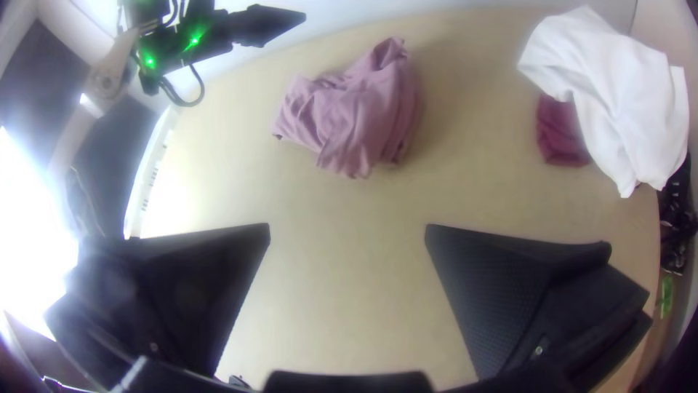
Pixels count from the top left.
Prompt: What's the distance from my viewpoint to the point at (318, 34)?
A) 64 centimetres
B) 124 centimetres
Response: A

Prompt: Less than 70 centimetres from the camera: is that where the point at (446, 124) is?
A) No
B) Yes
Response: B

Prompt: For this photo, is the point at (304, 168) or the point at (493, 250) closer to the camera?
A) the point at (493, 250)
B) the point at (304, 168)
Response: A

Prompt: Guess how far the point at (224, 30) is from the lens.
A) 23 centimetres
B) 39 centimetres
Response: A

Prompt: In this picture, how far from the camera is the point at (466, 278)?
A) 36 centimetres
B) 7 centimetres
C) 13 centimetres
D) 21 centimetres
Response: B

